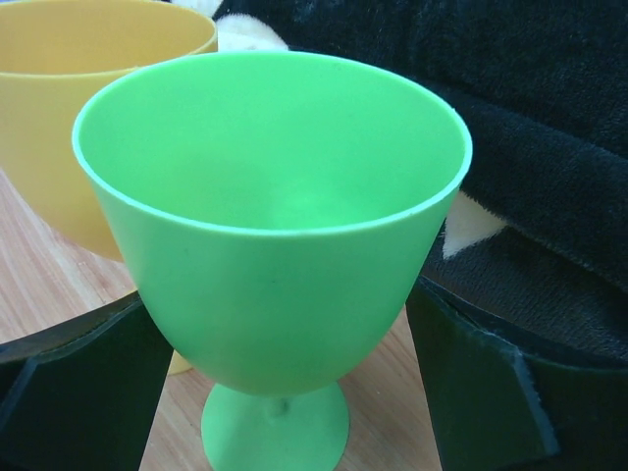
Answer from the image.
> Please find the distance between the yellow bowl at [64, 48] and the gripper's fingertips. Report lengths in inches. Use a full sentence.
Right now, the yellow bowl is 5.2 inches from the gripper tips.
